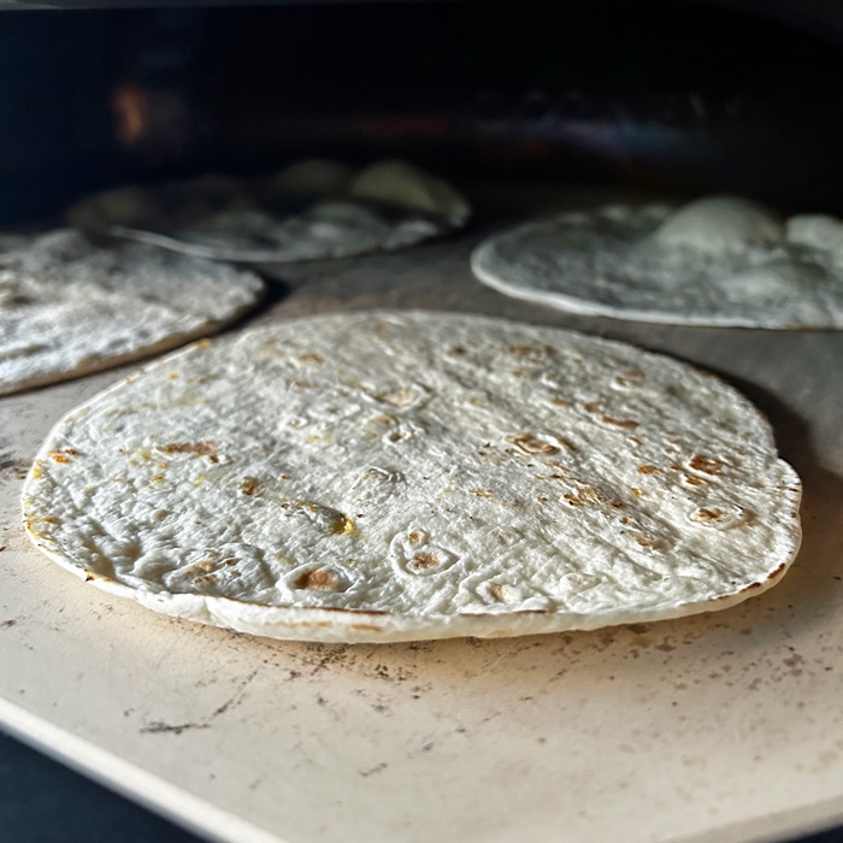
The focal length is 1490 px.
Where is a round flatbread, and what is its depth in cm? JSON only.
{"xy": [414, 481], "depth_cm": 38.1}
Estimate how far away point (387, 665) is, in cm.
33.3
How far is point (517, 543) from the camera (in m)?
0.351
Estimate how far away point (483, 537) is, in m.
0.354
